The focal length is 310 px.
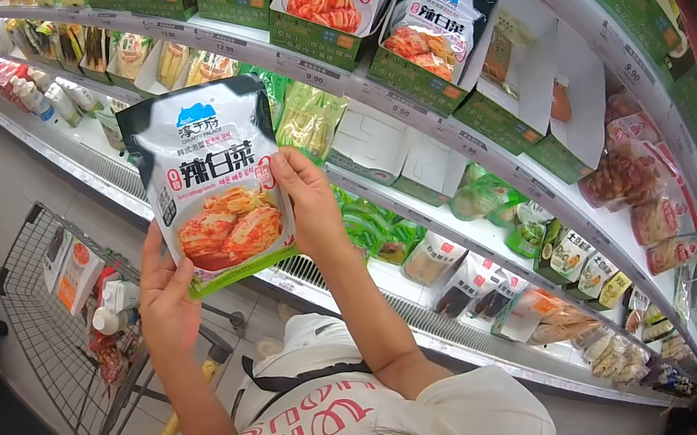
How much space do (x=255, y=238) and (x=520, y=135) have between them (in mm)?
398

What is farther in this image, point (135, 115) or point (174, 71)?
point (174, 71)

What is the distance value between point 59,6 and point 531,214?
1.30m

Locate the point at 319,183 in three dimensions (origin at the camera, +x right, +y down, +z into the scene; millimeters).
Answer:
(-30, -35, 316)

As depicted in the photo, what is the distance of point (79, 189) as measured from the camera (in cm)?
124.4

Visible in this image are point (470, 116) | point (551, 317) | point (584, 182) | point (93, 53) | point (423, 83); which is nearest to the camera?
point (423, 83)

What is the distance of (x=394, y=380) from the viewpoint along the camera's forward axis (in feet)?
1.15

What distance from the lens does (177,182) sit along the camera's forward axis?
244mm

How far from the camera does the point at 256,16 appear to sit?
386 millimetres

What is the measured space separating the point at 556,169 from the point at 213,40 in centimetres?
61.5

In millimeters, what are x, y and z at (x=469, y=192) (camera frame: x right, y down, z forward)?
(276, -56, 664)

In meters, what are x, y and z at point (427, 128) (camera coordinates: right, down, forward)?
(0.121, -0.131, 0.441)

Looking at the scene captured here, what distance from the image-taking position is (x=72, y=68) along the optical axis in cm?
60.4

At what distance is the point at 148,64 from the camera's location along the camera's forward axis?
62.3cm

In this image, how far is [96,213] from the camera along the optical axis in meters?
1.32

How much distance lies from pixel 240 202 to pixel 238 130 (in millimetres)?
70

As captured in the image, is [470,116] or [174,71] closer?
[470,116]

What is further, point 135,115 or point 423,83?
point 423,83

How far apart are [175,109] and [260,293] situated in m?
1.28

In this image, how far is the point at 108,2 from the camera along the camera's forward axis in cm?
34.6

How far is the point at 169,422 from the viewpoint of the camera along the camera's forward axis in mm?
358

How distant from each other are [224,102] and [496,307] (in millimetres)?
1153

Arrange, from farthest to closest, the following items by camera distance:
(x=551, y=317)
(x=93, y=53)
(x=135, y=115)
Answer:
(x=551, y=317)
(x=93, y=53)
(x=135, y=115)
